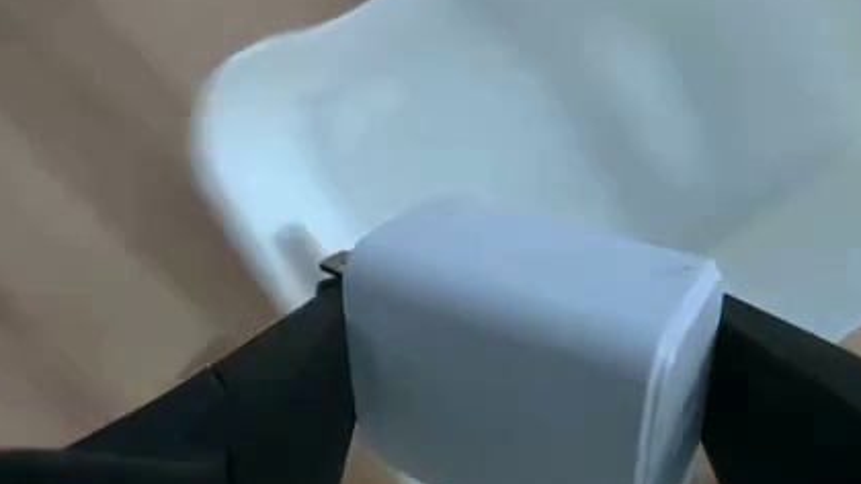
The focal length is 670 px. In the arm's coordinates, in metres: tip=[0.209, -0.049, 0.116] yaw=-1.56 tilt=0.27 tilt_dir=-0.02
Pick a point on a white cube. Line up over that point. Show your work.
White cube: pixel (513, 376)
Where the gripper would land: (529, 305)
Gap right in the picture ≈ -0.004 m
Gap up in the picture ≈ -0.002 m
Picture right, in the arm's axes = (cos(yaw), sin(yaw)) = (cos(-1.56), sin(-1.56)) = (0.011, -1.000)
Picture up, in the arm's axes = (-sin(yaw), cos(yaw)) = (1.000, 0.011)
Move = gap right × picture right + gap up × picture up = -0.004 × (0.011, -1.000) + (-0.002) × (1.000, 0.011) = (-0.002, 0.004) m
New position = tip + move = (0.209, -0.049) + (-0.002, 0.004) = (0.207, -0.045) m
Distance to move = √((-0.002)² + 0.004²) = 0.004 m
Lined up already (within 0.02 m)? 0.004 < 0.02, so yes
